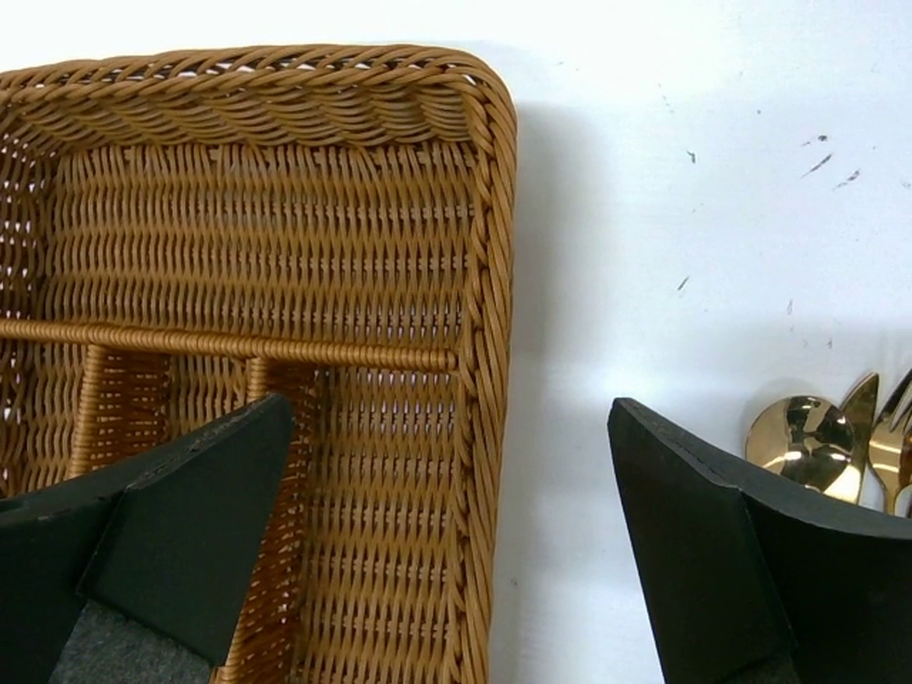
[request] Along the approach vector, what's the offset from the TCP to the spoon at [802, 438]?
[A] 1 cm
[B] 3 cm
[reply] [B] 3 cm
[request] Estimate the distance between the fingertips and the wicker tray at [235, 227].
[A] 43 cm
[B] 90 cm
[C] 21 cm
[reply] [C] 21 cm
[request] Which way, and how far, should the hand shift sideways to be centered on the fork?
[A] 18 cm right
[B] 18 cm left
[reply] [A] 18 cm right
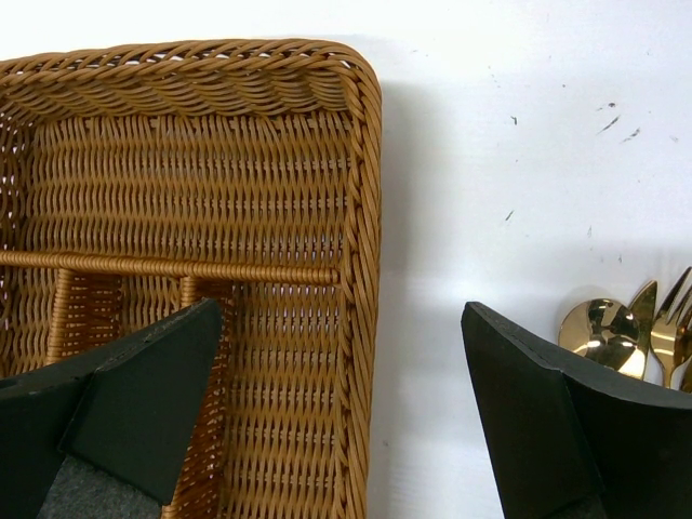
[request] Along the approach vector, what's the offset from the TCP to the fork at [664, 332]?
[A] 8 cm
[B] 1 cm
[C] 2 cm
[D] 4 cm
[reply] [D] 4 cm
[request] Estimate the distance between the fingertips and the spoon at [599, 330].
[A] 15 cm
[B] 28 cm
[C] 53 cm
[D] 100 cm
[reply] [A] 15 cm
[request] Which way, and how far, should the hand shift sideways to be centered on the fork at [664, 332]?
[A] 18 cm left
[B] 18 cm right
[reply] [B] 18 cm right
